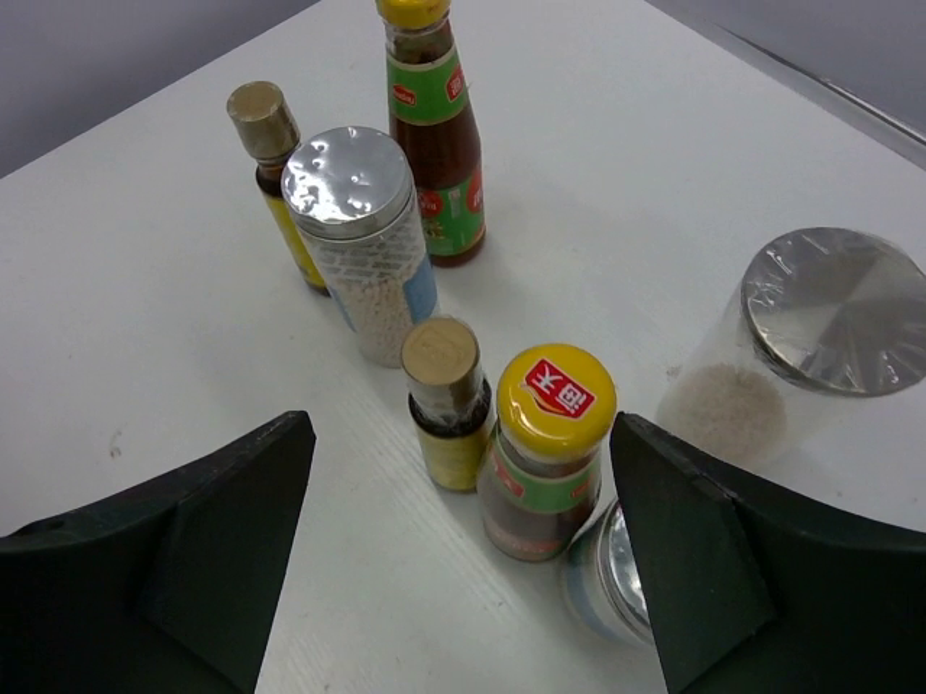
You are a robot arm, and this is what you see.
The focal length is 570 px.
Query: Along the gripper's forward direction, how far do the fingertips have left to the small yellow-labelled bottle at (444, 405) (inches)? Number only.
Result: 1.7
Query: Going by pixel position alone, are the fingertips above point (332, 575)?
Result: Yep
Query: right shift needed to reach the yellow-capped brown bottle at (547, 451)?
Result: Yep
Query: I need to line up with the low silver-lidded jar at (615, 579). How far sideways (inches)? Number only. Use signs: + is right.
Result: 1.9
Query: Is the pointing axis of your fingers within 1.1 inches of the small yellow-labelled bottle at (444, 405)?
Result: Nope
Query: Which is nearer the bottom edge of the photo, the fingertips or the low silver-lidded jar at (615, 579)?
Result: The low silver-lidded jar at (615, 579)
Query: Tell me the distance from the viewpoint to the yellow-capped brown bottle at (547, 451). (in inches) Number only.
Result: 6.0
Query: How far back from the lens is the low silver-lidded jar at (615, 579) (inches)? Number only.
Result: 6.9
